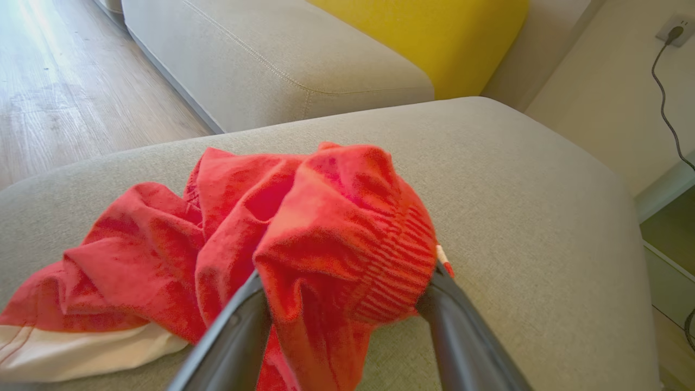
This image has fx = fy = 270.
* **depth of the grey seat at 542,218 (millimeters):** 309
* **point 313,106 distance to camera (millimeters):** 485
* **less depth (point 636,148 vs point 122,46):** point 636,148
* **point 588,61 range from camera (millimeters):** 910
* **point 182,332 distance from lens (millimeters):** 125
